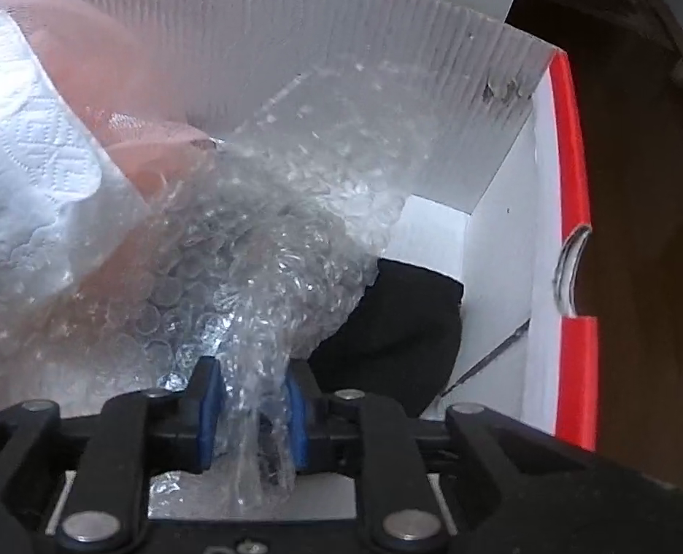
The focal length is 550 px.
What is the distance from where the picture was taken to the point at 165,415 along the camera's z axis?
3.98 inches

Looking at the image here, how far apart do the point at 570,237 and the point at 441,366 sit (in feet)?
0.27

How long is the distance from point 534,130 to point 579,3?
2.26m

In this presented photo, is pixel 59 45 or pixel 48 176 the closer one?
pixel 48 176

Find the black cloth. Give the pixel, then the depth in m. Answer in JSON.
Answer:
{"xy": [403, 321], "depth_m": 0.199}

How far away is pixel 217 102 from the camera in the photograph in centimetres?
23.4

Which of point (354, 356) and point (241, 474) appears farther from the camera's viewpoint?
point (354, 356)

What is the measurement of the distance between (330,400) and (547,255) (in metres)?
0.08

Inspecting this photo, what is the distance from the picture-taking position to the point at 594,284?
1.21 meters

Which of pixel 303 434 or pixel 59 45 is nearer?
pixel 303 434

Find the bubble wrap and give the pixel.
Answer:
[252, 243]

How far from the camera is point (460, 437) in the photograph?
0.09m

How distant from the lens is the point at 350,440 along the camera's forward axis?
10.3 cm

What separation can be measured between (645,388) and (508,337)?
1165 millimetres

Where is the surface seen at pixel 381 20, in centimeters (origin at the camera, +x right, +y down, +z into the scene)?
(1.7, -9.5, 18.7)

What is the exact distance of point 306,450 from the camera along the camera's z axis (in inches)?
4.08

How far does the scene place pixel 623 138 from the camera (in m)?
1.52

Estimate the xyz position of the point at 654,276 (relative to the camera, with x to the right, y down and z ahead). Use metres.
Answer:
(0.829, 0.012, 1.261)

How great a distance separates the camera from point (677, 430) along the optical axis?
105.7cm
